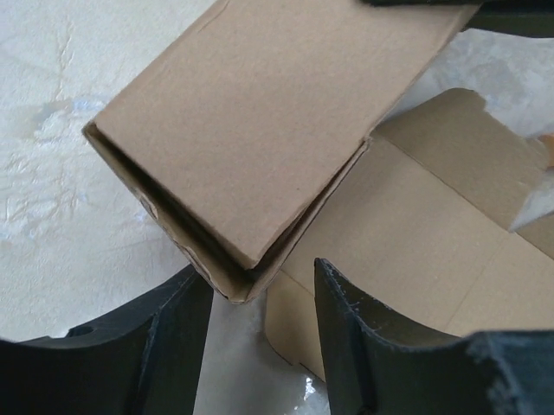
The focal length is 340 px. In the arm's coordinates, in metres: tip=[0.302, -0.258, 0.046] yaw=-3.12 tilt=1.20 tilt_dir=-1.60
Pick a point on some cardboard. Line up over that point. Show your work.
Cardboard: at (235, 134)
Going straight down, the gripper lands at: (263, 265)
Offset right in the image ≈ -0.015 m
Offset up in the image ≈ 0.017 m
Image right, in the arm's axes = (cos(yaw), sin(yaw)) = (cos(-3.12), sin(-3.12)) = (-1.000, -0.022)
Image up, in the arm's axes = (-sin(yaw), cos(yaw)) = (0.022, -1.000)
Move = offset right × image right + offset up × image up = -0.015 × (-1.000, -0.022) + 0.017 × (0.022, -1.000) = (0.015, -0.017) m
Goal = tip + move = (0.302, -0.258) + (0.015, -0.017) = (0.317, -0.275) m
Length of the move = √(0.015² + (-0.017)²) = 0.023 m
Already lined up (within 0.02 m)? 0.023 ≥ 0.02, so no
